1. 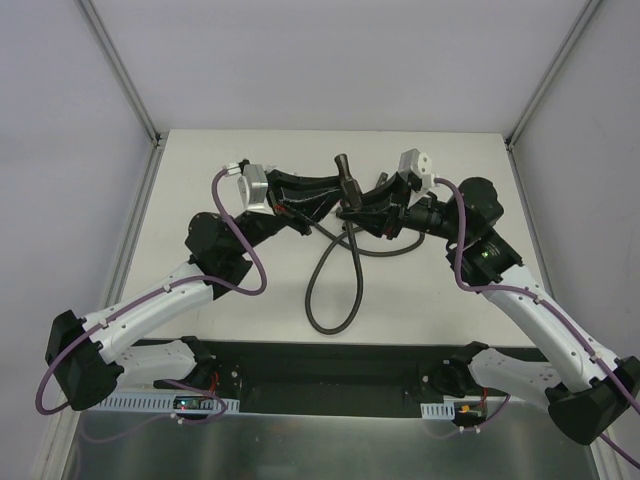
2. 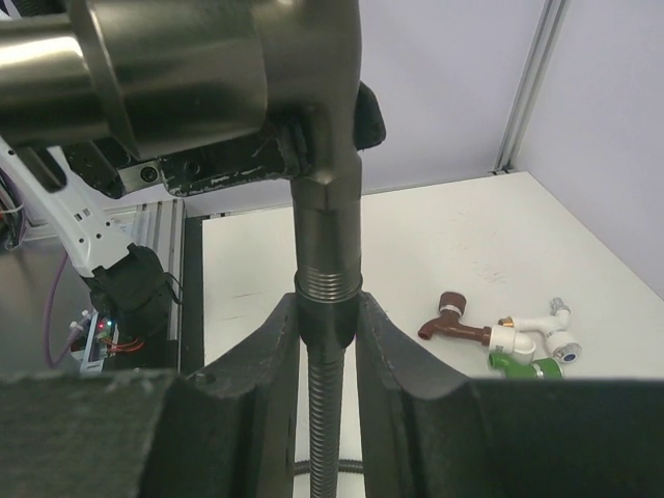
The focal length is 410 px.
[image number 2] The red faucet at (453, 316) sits 57.3cm from the camera.
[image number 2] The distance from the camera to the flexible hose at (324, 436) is 16.5cm.
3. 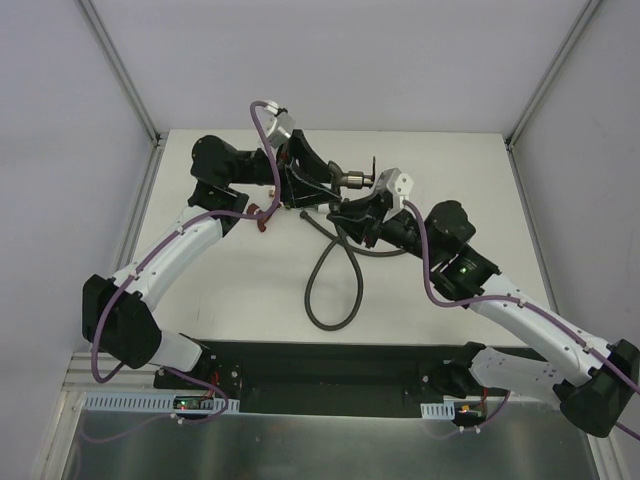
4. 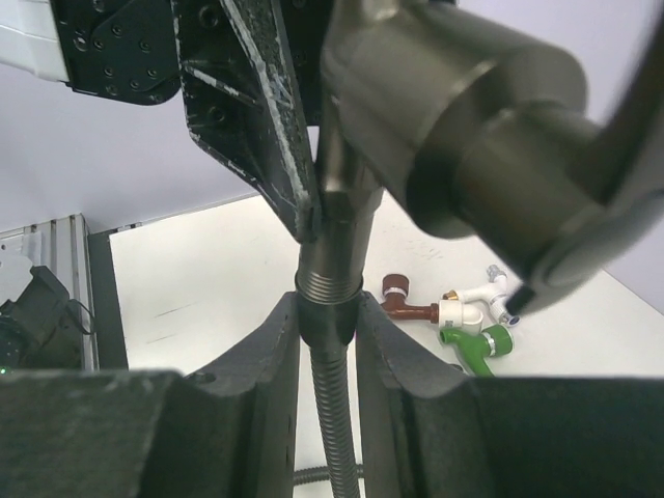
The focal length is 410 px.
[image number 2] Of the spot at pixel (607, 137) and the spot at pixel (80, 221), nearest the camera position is the spot at pixel (80, 221).
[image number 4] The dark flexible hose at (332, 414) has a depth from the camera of 14.9cm.
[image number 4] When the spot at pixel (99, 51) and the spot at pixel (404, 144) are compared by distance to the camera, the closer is the spot at pixel (404, 144).
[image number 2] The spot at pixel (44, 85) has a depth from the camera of 6.2cm.
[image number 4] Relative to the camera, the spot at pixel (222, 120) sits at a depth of 13.9cm.
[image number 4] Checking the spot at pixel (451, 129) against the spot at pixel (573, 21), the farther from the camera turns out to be the spot at pixel (573, 21).
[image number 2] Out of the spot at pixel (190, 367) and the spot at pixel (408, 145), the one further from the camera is the spot at pixel (408, 145).
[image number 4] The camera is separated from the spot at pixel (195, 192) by 79.3cm.
